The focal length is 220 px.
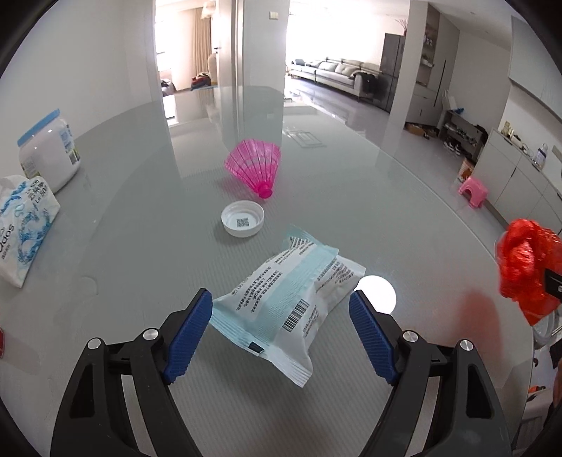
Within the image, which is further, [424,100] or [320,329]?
[424,100]

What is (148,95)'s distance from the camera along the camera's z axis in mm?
1347

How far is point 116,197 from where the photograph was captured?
23.7 cm

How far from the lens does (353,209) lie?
0.236 m

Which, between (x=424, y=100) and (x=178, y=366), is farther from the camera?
(x=424, y=100)

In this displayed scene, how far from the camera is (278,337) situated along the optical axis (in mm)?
107

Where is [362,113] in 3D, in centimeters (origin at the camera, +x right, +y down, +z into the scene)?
(139.1, -208.8, 306.9)

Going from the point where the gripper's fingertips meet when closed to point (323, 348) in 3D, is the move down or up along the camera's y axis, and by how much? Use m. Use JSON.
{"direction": "down", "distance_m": 0.046}

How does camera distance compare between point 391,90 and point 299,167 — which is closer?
point 299,167

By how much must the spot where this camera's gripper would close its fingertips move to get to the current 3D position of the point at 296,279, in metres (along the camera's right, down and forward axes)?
(0.009, -0.008, -0.003)

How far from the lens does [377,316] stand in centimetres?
8.9

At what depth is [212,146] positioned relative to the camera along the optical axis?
1.079 ft

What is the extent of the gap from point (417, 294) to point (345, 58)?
6.004 meters

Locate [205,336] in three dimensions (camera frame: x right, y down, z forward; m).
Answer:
(-0.055, 0.074, 0.138)

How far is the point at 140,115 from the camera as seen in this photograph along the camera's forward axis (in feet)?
1.706

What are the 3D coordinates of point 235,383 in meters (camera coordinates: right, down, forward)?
(-0.030, 0.099, 0.118)

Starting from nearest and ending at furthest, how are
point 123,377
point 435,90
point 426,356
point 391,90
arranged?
point 426,356 → point 123,377 → point 435,90 → point 391,90

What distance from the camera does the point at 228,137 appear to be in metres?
0.350

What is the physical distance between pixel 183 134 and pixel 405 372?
47.0 centimetres

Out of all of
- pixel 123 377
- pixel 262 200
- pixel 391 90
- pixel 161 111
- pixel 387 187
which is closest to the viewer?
pixel 123 377

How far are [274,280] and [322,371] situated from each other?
7.4 cm

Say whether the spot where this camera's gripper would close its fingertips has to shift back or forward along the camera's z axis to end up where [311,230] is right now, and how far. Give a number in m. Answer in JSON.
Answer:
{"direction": "forward", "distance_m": 0.081}

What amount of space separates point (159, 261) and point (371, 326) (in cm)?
18.1

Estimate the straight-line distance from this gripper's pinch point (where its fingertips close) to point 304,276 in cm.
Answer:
1.7

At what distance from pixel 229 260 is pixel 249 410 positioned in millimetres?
123

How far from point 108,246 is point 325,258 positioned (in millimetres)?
225

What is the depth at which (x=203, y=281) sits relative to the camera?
168 millimetres
